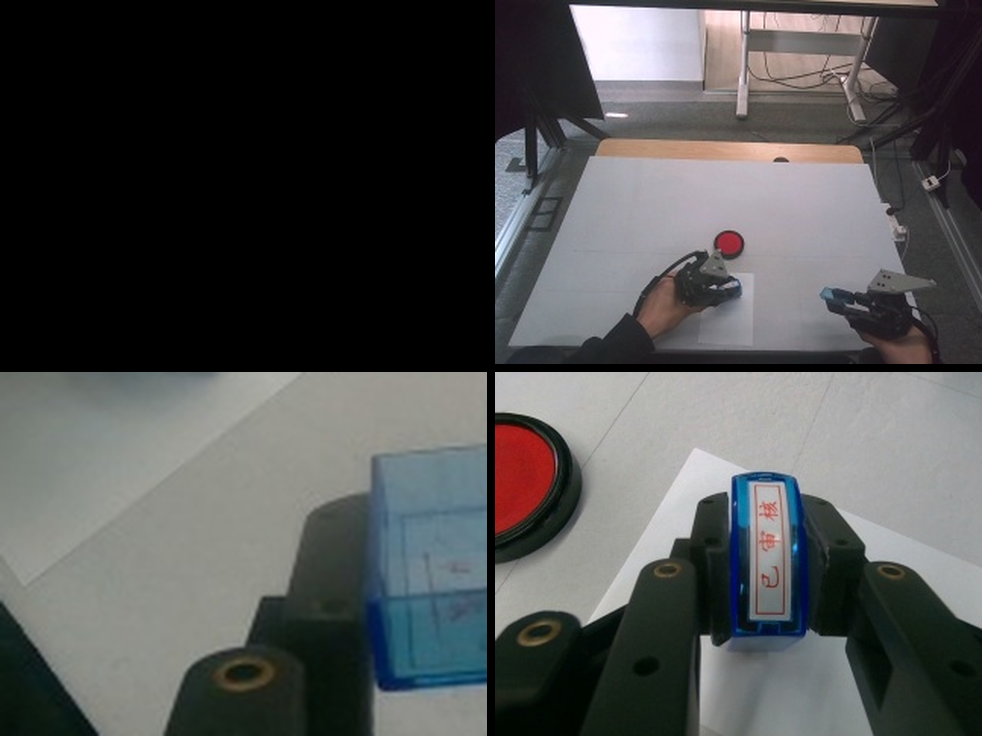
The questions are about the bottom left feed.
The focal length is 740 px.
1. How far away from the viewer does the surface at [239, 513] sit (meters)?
0.236 meters
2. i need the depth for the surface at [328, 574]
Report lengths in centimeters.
8.7 centimeters
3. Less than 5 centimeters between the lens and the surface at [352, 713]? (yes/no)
no
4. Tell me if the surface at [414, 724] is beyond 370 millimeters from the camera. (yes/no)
no
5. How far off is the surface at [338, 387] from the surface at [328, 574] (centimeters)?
17.5 centimeters
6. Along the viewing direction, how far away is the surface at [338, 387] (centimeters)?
24.9 centimeters
